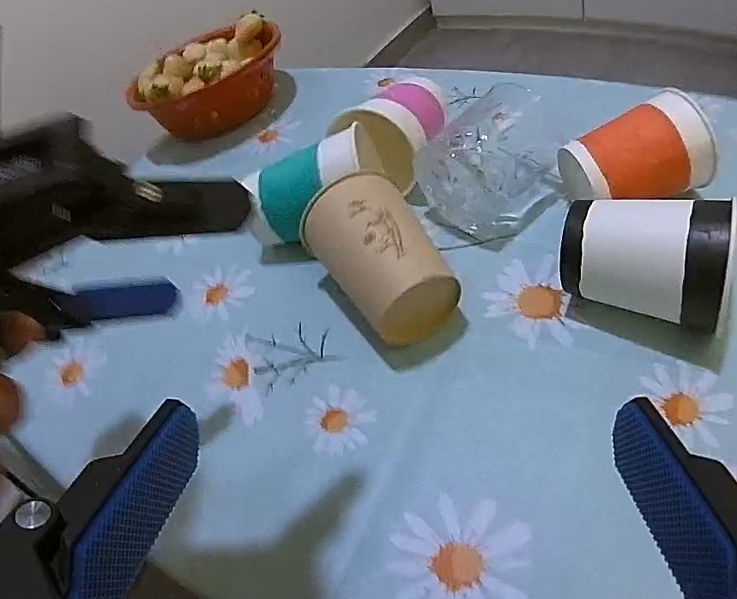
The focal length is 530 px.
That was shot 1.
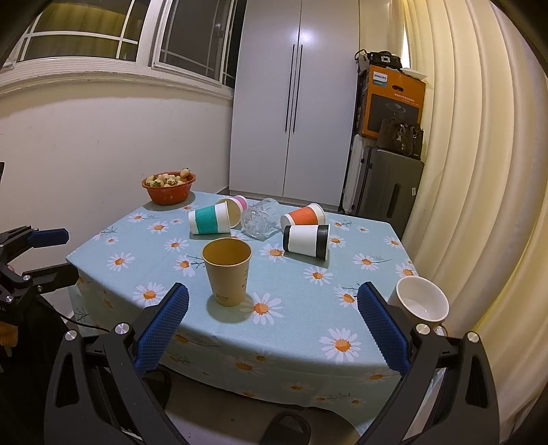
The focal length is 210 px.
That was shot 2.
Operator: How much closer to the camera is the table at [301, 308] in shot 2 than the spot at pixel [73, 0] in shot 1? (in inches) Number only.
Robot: 12.4
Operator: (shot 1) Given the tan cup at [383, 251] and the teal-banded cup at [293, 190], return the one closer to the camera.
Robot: tan cup
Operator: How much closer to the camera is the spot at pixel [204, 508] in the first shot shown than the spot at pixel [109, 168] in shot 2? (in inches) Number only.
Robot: 15.2
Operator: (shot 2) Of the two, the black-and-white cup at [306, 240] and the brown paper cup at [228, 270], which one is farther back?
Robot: black-and-white cup
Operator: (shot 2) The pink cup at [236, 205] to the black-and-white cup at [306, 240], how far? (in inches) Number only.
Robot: 7.5
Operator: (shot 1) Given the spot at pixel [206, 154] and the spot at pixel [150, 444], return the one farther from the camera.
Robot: spot at pixel [206, 154]
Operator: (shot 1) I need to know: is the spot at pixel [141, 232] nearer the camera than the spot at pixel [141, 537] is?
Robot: No
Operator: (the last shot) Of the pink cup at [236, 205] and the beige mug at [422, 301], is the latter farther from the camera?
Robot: No
